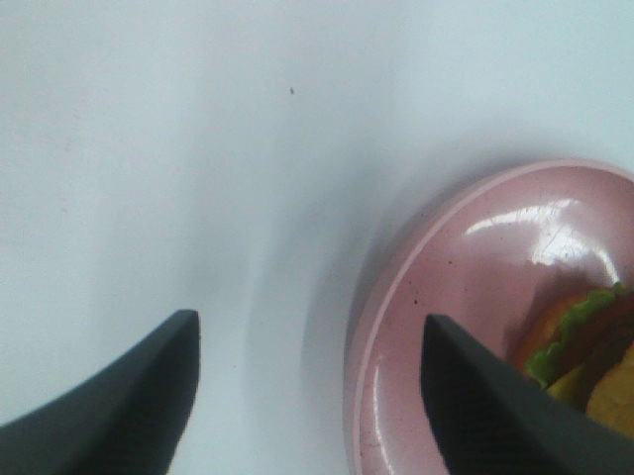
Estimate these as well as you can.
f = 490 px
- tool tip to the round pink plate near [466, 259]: 115 millimetres
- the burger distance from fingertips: 145 millimetres
